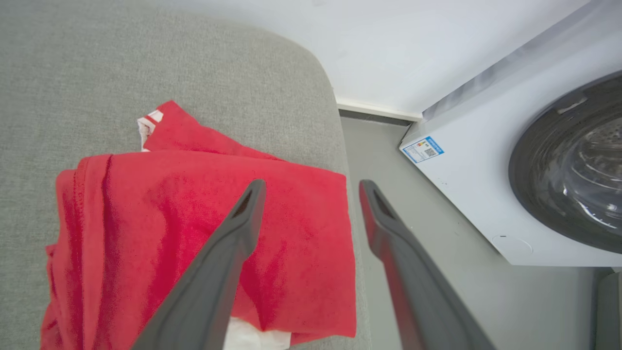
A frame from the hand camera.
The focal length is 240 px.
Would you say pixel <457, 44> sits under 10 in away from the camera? No.
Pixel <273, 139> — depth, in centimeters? 24.7 cm.
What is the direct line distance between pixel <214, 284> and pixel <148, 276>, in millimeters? 122 mm.
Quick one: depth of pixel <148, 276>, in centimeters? 14.9 cm.
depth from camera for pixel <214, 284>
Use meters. 0.062 m.
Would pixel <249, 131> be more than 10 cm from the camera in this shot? Yes.
